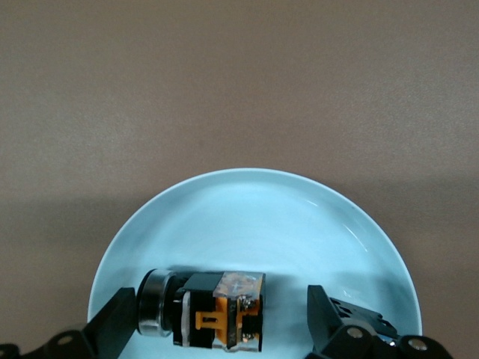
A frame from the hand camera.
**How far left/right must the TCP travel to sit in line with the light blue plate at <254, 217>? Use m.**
0.018 m to the right

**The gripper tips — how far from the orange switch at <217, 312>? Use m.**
0.023 m

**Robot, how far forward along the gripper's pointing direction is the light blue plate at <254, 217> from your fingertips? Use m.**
0.013 m

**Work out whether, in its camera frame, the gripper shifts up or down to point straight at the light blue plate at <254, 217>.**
up

